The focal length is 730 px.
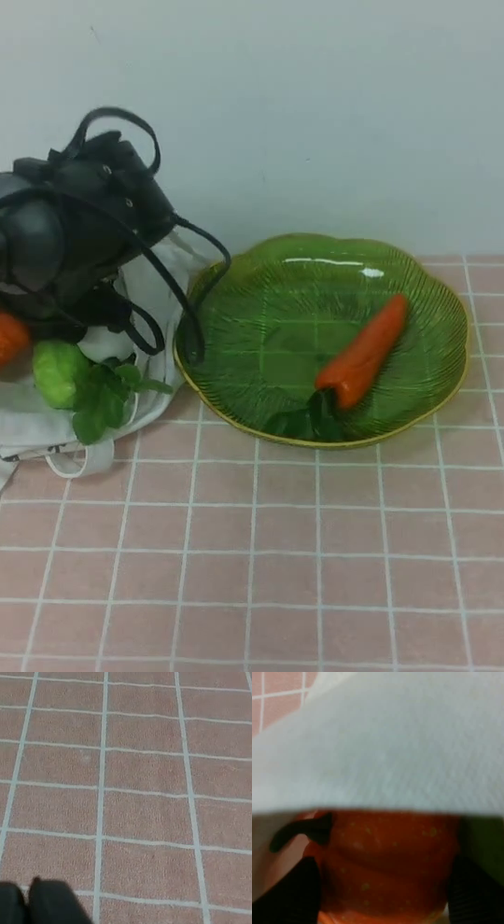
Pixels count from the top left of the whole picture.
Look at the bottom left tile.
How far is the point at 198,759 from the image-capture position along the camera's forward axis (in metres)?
0.416

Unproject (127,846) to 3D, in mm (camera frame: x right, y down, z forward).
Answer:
(0, 23, 355)

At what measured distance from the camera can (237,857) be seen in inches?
14.04

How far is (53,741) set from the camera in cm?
42.1

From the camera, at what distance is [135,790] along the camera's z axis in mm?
390

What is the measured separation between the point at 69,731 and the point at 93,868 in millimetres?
115

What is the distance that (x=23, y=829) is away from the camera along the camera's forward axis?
0.359m

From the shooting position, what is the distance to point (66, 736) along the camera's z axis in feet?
1.394

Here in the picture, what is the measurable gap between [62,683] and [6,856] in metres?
0.168

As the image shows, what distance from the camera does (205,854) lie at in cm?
35.6

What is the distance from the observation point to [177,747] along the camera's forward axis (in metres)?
0.425

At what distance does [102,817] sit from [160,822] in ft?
0.093

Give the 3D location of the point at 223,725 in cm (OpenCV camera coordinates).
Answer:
(5.7, -4.3, 44.6)

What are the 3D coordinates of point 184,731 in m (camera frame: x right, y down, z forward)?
(0.034, -0.039, 0.438)

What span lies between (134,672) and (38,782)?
13.7cm

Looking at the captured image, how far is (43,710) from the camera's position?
0.446 meters
